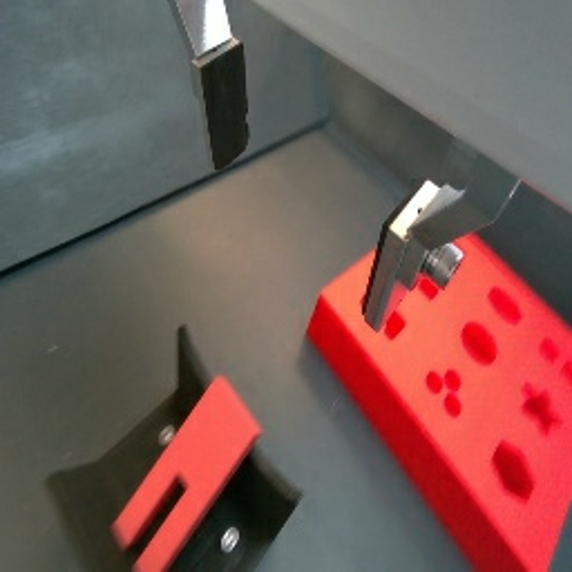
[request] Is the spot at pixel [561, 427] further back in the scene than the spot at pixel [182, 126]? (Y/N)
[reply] N.
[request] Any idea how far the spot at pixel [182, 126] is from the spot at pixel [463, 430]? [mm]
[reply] Around 386 mm.
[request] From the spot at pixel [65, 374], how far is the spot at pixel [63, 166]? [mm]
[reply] Around 160 mm.
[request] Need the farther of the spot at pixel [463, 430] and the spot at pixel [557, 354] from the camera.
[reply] The spot at pixel [557, 354].
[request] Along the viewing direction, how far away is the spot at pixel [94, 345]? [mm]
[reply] Around 308 mm.
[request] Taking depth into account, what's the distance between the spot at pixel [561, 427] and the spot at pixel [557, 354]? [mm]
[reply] Around 74 mm.
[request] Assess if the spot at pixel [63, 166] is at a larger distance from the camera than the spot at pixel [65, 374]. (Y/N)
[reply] Y.
